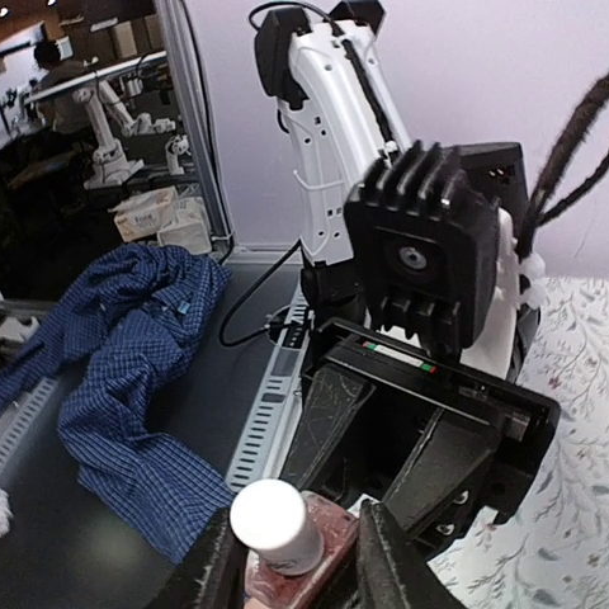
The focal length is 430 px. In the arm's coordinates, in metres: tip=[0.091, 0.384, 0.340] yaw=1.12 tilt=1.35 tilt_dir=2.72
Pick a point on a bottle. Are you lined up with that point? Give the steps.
Bottle: at (298, 533)
Spot straight below the gripper: (299, 523)
Gap right in the image ≈ 0.002 m
Gap up in the image ≈ -0.009 m
Image right, in the arm's axes = (cos(yaw), sin(yaw)) = (cos(1.12), sin(1.12)) = (0.436, 0.900)
Image up, in the arm's axes = (-sin(yaw), cos(yaw)) = (-0.900, 0.436)
Move = gap right * image right + gap up * image up = 0.002 * (0.436, 0.900) + (-0.009) * (-0.900, 0.436) = (0.009, -0.002) m
New position = tip + move = (0.091, 0.384) + (0.009, -0.002) = (0.100, 0.382) m
Distance to move = sqrt(0.009^2 + (-0.002)^2) = 0.009 m
Lined up (within 0.02 m)? 0.009 < 0.02, so yes
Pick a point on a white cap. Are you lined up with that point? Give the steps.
White cap: at (270, 520)
Spot straight below the gripper: (299, 523)
Gap right in the image ≈ -0.004 m
Gap up in the image ≈ -0.006 m
Image right, in the arm's axes = (cos(yaw), sin(yaw)) = (cos(1.12), sin(1.12)) = (0.436, 0.900)
Image up, in the arm's axes = (-sin(yaw), cos(yaw)) = (-0.900, 0.436)
Move = gap right * image right + gap up * image up = -0.004 * (0.436, 0.900) + (-0.006) * (-0.900, 0.436) = (0.004, -0.006) m
New position = tip + move = (0.091, 0.384) + (0.004, -0.006) = (0.095, 0.378) m
Distance to move = sqrt(0.004^2 + (-0.006)^2) = 0.007 m
Lined up (within 0.02 m)? 0.007 < 0.02, so yes
